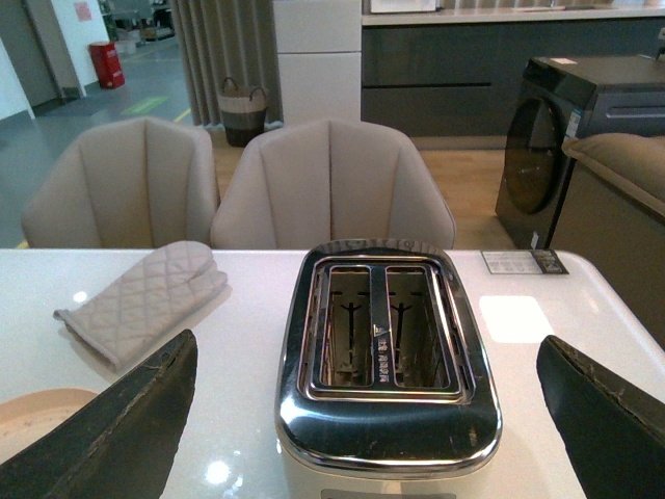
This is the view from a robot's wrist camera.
<question>Which one's nearer, point x=333, y=443 or point x=247, y=267?</question>
<answer>point x=333, y=443</answer>
<question>So how far away from us is point x=133, y=467 in this picture? Give it in centimeters. Number only.</question>
<answer>7.3</answer>
<question>What's the depth of point x=325, y=478 in this frame? Give it in centimeters. Number only.</question>
<answer>24.8</answer>
<question>Find the real distance, not the image one, between point x=333, y=443 and point x=133, y=467. Give it in centimeters. Number only.</question>
<answer>19.5</answer>
<question>How far is point x=117, y=470 from me, looking through this camera? Give it in centimeters. Number only.</question>
<answer>6.9</answer>
<question>Tell me how far into the scene point x=570, y=181 sits, measured from the camera. Give it in centimeters. Number only.</question>
<answer>162.3</answer>
<question>Depth of point x=367, y=482 from the viewer? Give it in centimeters. Number only.</question>
<answer>24.5</answer>
<question>How far apart are point x=117, y=470 and point x=325, y=478 in real space, point to point? Give it in centimeters. Number only.</question>
<answer>20.7</answer>
